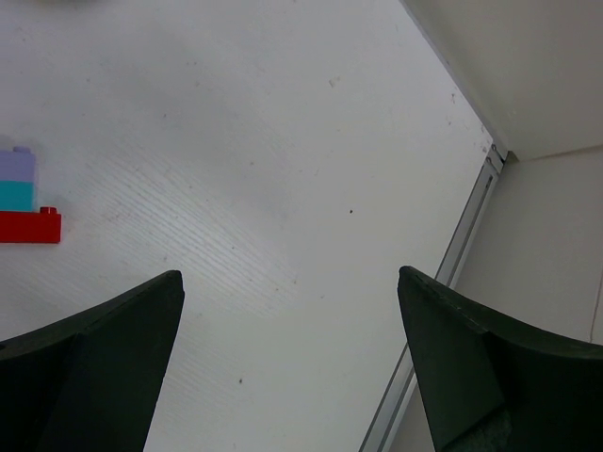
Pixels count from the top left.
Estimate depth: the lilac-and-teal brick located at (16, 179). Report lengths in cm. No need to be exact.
23 cm

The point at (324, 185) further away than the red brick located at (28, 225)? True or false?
true

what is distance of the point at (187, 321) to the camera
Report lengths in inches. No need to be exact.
12 in

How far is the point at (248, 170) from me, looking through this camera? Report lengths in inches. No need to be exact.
14 in

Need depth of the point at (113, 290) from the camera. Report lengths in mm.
288 mm

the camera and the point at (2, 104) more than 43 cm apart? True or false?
false

